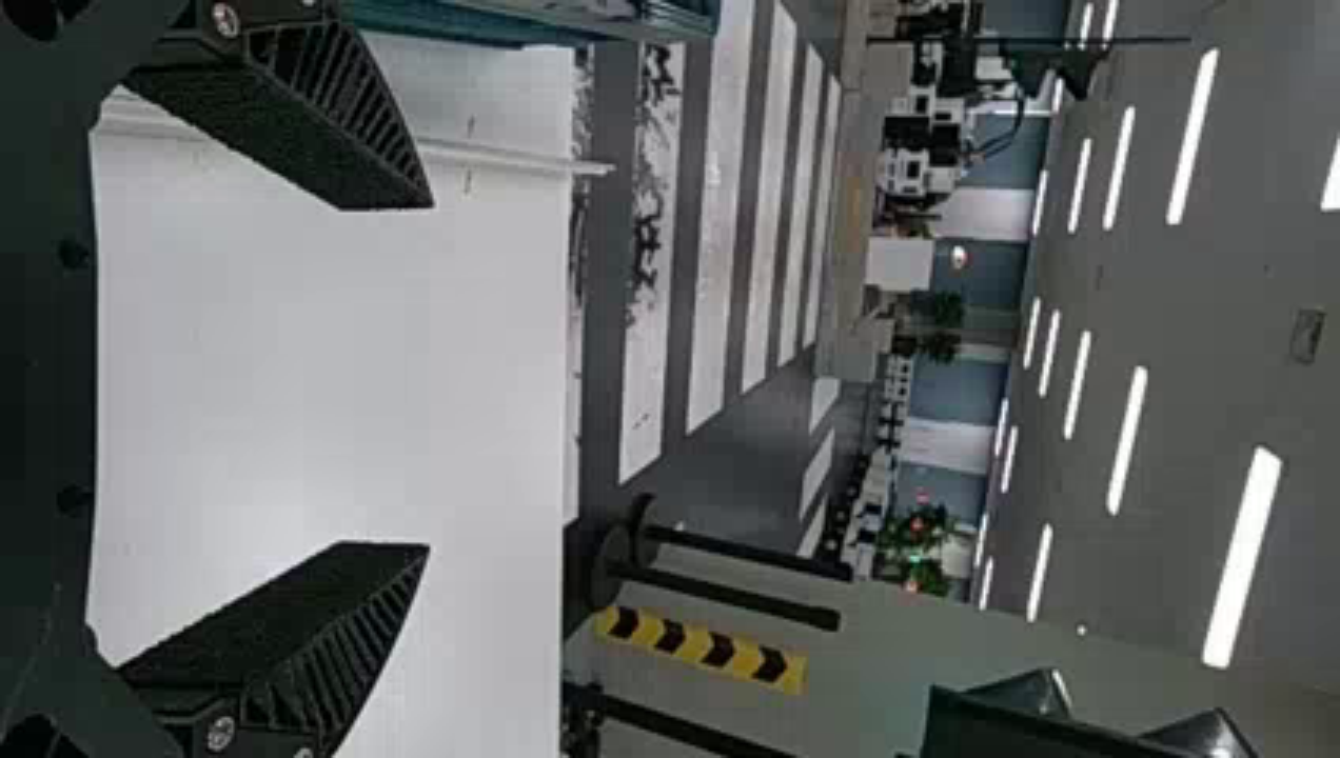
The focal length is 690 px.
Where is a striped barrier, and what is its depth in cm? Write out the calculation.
Pixel: (722, 655)
Endpoints: (597, 617), (803, 677)
Size in the image = √((803 - 597)² + (677 - 617)²) = 215 px
Actual size ≈ 79.4 cm
Distance = focal length · actual size / size in the image = 690 · 79.4 / 215 = 254.8 cm
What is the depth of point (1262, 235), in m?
3.79
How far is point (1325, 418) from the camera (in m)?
2.95
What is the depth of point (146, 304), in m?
0.29
